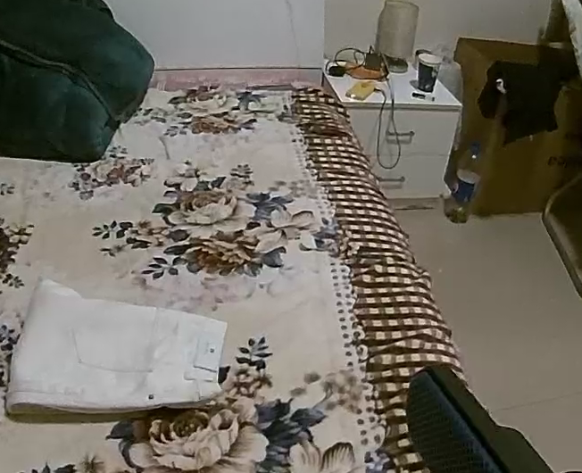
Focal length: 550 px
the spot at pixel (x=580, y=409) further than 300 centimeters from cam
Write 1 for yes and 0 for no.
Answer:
0
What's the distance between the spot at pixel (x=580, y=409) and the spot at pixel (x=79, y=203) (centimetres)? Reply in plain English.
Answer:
They're about 150 centimeters apart.
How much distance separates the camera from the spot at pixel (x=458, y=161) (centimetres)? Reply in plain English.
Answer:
198 centimeters.
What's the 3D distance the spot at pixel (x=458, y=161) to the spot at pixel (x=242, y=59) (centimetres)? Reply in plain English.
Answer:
Roughly 87 centimeters in a straight line.
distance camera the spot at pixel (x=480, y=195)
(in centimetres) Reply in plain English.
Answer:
Estimated at 200 centimeters.
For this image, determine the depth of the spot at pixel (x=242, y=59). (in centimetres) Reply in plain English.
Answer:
Depth: 184 centimeters.
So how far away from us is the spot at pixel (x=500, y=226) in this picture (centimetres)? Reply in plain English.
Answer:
207 centimeters.
